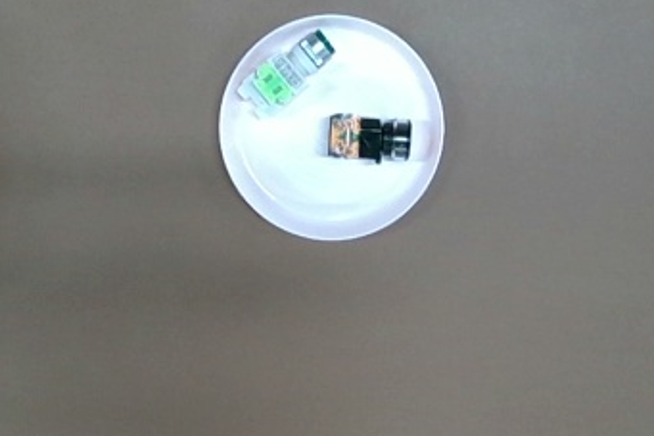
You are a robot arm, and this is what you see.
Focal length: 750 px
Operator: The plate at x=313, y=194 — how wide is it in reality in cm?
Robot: Approximately 18 centimeters
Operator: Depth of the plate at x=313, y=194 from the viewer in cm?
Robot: Approximately 63 centimeters
